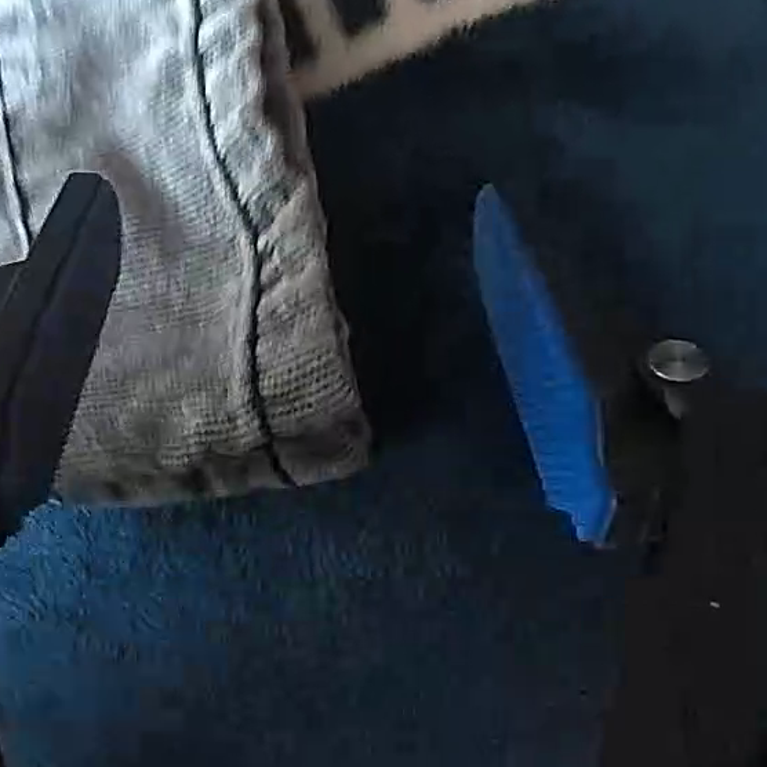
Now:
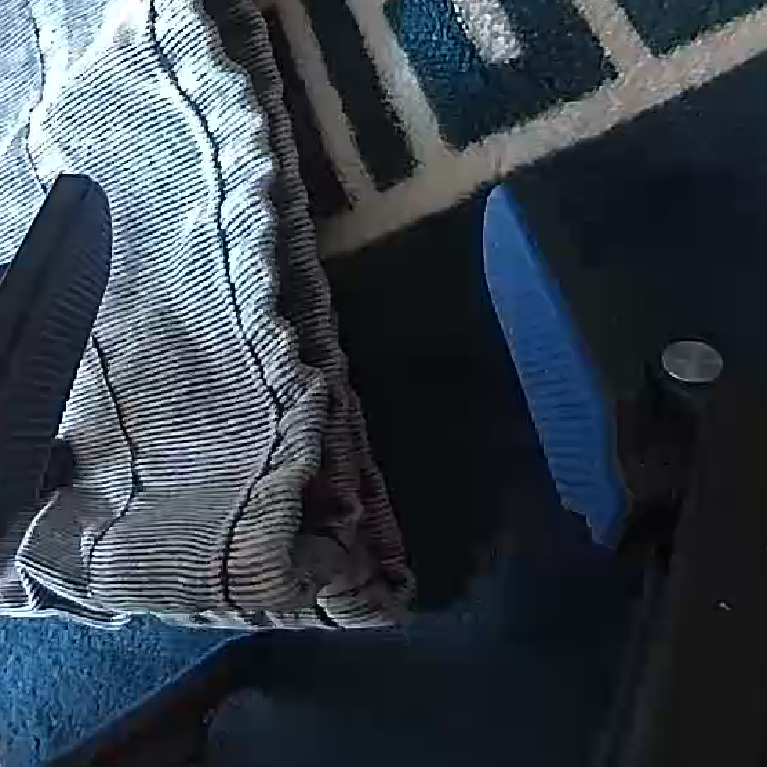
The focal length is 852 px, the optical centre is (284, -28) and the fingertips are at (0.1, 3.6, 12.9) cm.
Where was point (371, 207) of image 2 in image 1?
[338, 51]
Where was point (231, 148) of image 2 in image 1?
out of view
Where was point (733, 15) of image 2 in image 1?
out of view
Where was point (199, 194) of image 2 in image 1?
[171, 26]
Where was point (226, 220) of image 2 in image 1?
[204, 45]
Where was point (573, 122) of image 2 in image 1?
out of view
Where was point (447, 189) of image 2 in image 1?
[416, 33]
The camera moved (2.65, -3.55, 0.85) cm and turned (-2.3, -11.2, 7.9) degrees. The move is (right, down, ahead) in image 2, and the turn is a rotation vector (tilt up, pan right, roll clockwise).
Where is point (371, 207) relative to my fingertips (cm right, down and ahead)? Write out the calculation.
Same point in image 1: (338, 51)
Lens distortion: small
Corrected for the turn = (338, 51) rotated by (2.3, 11.2, -7.9) degrees = (517, -1)
Parallax in y = -1 - 207 = -208 px
Pixels from centre = -1 - (-28) = 27 px
Depth = (focal length × move down - pixels from centre × move ahead) / parallax = (852 × (-3.55) - 27 × 0.85) / (-208) = (-3024.6 - 22.95) / (-208) = -3047.55 / (-208) = 14.7 cm
Right of the camera ≈ 1.5 cm
Down from the camera ≈ 4.2 cm
From the fingertips = (right, down, depth) - fingertips = (1.5, 4.2, 14.7) - (0.1, 3.6, 12.9) = (1.4, 0.6, 1.8) cm
Would the fingertips close on that exact spot? maybe
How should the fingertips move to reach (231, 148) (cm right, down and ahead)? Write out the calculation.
Same point in image 1: out of view, so can't triangulate
Estimated depth ≈ 14.4 cm
Right of the camera = (x - centre x) × depth / focal length = (231 - 284) × 14.4 / 852 = -0.9 cm
Down from the camera = (y - centre y) × depth / focal length = (148 - (-28)) × 14.4 / 852 = 3.0 cm
From the fingertips = (right, down, depth) - fingertips = (-0.9, 3.0, 14.4) - (0.1, 3.6, 12.9) = (-1.0, -0.6, 1.5) cm
Would the fingertips close on that exact spot? no
